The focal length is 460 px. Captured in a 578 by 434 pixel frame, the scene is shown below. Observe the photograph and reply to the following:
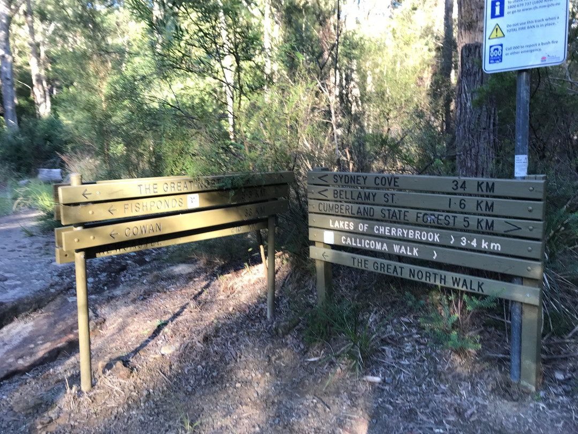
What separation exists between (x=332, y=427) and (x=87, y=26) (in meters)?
7.54

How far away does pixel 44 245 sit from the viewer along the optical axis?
8081 mm

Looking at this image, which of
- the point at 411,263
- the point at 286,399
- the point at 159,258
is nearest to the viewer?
the point at 286,399

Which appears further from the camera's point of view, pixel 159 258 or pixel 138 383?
pixel 159 258

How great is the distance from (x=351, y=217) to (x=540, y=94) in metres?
3.03

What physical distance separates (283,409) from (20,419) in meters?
1.94

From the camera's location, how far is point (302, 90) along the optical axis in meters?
5.16

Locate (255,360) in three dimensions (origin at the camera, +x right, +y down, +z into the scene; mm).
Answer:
(-295, 1250, 4055)

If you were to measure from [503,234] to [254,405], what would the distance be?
7.16 ft

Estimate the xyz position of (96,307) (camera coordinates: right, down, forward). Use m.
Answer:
(-2.24, 1.05, 5.40)

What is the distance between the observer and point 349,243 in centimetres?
406

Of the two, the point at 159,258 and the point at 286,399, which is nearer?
the point at 286,399

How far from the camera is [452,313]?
383cm

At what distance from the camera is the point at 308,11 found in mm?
7066

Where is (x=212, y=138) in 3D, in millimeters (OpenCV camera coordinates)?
(-822, -843, 4973)

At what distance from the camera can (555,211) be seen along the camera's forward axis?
13.1 feet

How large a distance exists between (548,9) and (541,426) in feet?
8.59

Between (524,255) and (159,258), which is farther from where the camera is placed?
(159,258)

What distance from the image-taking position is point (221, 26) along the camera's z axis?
5.02m

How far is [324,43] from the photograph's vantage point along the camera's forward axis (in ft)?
22.8

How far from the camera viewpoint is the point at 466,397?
10.6 ft

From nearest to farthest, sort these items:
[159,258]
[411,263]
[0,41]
1. [411,263]
2. [159,258]
3. [0,41]

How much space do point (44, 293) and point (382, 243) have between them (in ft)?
14.7
